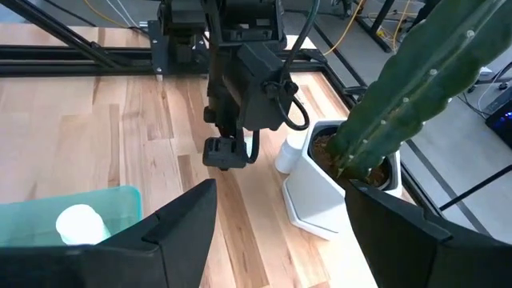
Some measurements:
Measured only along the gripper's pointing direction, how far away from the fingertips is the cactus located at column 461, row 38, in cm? 12 centimeters or so.
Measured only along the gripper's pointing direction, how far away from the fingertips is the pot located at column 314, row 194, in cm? 19 centimeters or so.
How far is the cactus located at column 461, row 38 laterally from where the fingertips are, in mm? About 143 millimeters right, I think.
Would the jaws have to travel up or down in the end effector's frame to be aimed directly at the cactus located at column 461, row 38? Shift up.
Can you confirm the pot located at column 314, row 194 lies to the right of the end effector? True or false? true
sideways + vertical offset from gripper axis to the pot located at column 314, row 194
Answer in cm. Go 6 centimeters right and 12 centimeters down.
